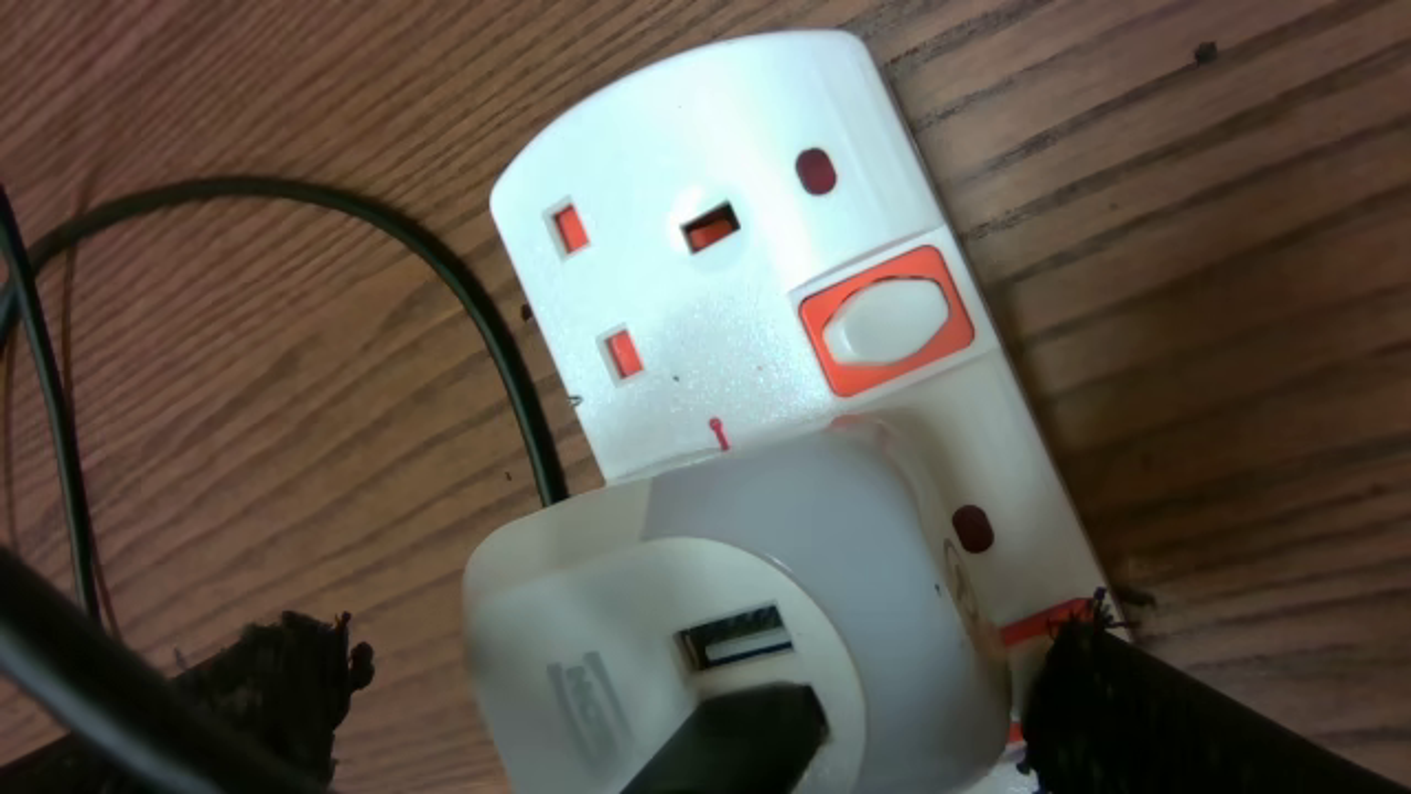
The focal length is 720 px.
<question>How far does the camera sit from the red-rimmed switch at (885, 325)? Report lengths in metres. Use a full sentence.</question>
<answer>The estimated depth of the red-rimmed switch at (885, 325) from the camera is 0.102 metres.</answer>
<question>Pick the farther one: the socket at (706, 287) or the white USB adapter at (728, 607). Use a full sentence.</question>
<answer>Depth comparison of the socket at (706, 287) and the white USB adapter at (728, 607): the farther is the socket.</answer>
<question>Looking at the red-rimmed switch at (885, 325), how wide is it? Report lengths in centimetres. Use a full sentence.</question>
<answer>The true width of the red-rimmed switch at (885, 325) is 2.1 centimetres.</answer>
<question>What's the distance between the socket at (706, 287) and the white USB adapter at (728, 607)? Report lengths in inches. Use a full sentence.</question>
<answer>The actual distance between the socket at (706, 287) and the white USB adapter at (728, 607) is close to 2.0 inches.</answer>
